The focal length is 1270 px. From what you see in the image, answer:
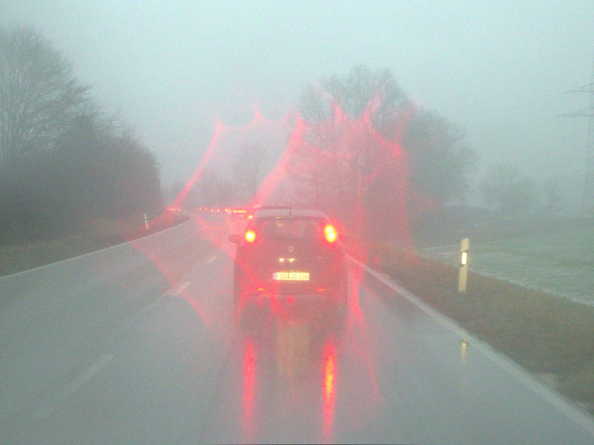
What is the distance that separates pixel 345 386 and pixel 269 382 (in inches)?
41.0

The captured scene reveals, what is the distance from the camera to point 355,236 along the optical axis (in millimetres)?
17522

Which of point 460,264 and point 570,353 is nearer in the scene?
point 570,353

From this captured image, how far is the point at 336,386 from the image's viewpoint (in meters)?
17.4

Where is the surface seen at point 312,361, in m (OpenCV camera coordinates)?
(0.21, 1.89, 17.46)

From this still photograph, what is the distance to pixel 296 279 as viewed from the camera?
17.5 metres

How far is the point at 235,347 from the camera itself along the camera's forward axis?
17479 millimetres

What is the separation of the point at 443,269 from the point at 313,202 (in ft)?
13.2

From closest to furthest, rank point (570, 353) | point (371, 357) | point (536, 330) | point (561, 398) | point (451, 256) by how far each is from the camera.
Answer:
point (561, 398)
point (570, 353)
point (536, 330)
point (371, 357)
point (451, 256)

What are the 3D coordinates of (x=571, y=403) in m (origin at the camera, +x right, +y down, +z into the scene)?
(2.17, 1.42, 10.05)

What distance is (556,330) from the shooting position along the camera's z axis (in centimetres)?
1565

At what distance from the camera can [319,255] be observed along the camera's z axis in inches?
690

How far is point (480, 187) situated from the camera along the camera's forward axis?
20.7 m

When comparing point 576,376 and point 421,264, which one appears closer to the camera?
point 576,376

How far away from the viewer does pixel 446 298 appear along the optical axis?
20761mm

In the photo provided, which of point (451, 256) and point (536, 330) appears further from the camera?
point (451, 256)

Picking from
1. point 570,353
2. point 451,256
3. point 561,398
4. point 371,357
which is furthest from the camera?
point 451,256

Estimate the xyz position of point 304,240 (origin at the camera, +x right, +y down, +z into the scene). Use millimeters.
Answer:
(104, 251, 17542)

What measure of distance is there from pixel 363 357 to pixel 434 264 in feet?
12.6

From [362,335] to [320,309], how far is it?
26.8 inches

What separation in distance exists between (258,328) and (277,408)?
1.10m

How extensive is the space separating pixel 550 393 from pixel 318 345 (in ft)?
23.8

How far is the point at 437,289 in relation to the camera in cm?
2079
